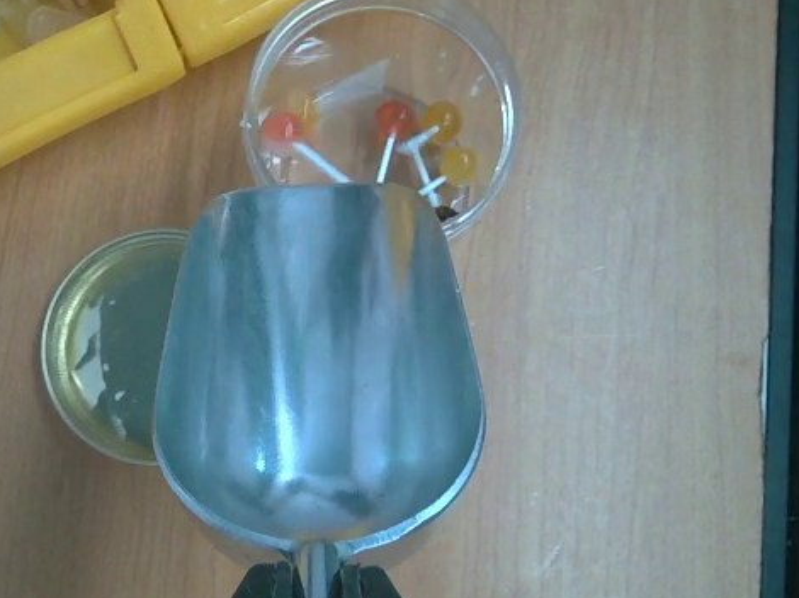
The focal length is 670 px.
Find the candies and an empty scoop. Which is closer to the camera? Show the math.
Candies: at (395, 119), depth ≈ 24.1 cm
Empty scoop: at (320, 381), depth ≈ 11.2 cm
Depths: 11.2 < 24.1
Closer to the camera: empty scoop
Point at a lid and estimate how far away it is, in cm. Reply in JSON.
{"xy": [107, 364], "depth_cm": 24.7}
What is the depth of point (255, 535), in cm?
9.8
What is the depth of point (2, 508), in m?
0.24
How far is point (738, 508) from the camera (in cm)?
24.3
